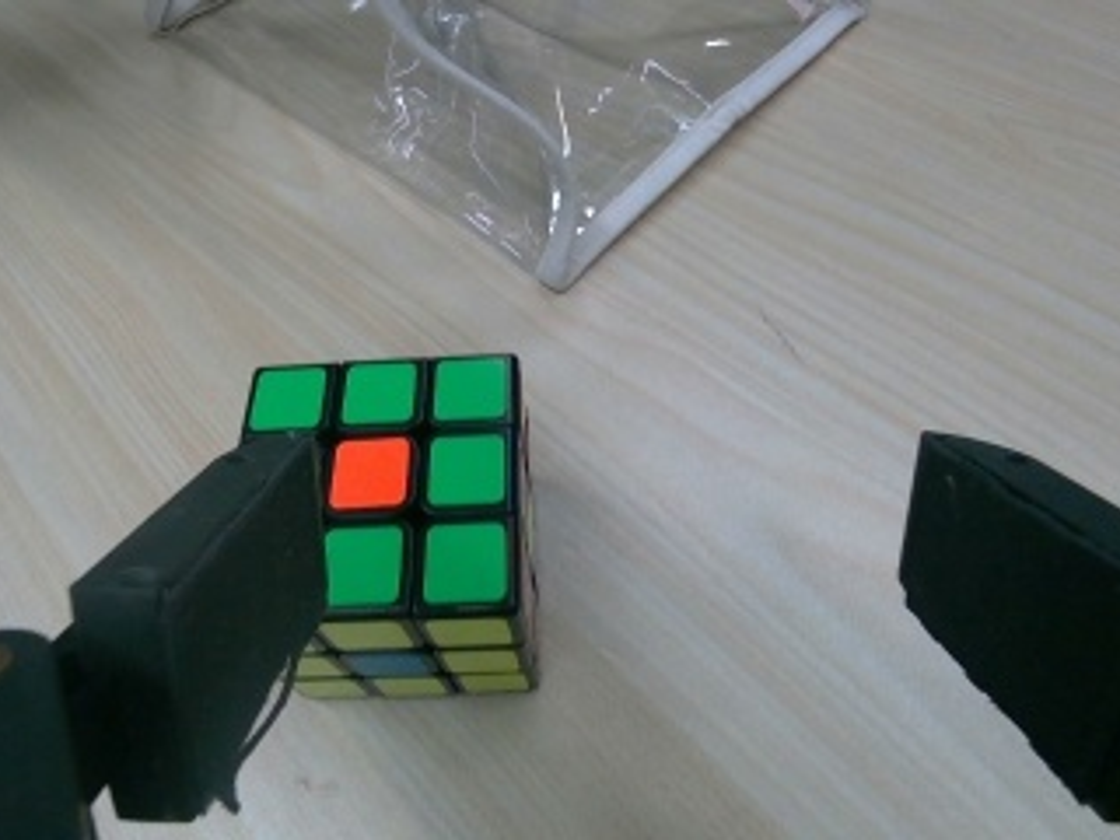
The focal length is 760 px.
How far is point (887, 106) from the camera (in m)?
0.285
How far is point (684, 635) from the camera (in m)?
0.181
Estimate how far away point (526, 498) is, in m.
0.155
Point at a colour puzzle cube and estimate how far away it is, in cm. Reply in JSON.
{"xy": [418, 428], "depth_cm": 15.1}
